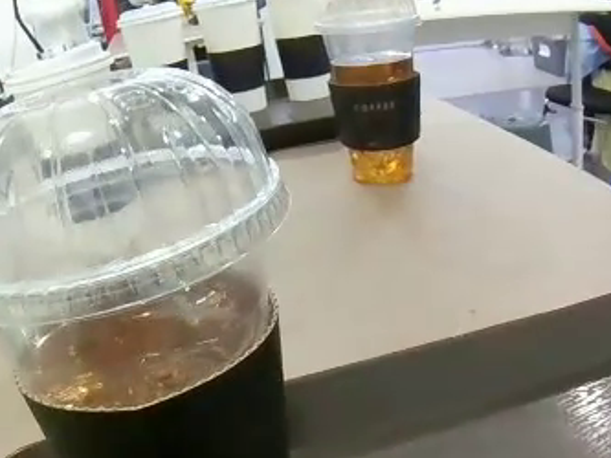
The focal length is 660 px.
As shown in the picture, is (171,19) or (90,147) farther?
(171,19)

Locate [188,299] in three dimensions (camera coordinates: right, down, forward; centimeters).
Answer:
(-2.5, 1.5, 13.9)

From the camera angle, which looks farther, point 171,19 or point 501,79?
point 501,79

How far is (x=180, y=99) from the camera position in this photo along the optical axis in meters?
0.15

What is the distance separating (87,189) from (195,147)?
2.5 centimetres

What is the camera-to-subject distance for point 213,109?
15.0 centimetres

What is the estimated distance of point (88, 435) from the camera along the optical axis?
0.14 meters

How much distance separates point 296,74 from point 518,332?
2.179 ft

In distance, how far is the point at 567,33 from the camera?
221.4 cm

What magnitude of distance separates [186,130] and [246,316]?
45mm

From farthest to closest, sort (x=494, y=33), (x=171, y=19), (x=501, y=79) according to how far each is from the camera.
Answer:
(x=501, y=79)
(x=494, y=33)
(x=171, y=19)

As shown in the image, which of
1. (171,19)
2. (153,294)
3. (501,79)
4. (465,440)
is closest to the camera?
(153,294)

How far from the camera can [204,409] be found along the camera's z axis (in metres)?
0.15

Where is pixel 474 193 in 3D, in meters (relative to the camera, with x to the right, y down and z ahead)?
(0.143, -0.032, 0.555)

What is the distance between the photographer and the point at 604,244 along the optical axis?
445 mm

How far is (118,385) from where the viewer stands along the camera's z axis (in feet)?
0.46

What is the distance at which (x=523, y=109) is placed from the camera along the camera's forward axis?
418.7cm

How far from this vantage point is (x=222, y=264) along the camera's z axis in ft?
0.46

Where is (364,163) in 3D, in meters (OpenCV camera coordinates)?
(0.053, -0.059, 0.597)

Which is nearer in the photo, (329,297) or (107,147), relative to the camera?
(107,147)

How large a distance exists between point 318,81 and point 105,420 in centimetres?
81.8

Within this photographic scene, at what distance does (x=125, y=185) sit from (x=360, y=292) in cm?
30.1

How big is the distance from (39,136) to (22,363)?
0.166 ft
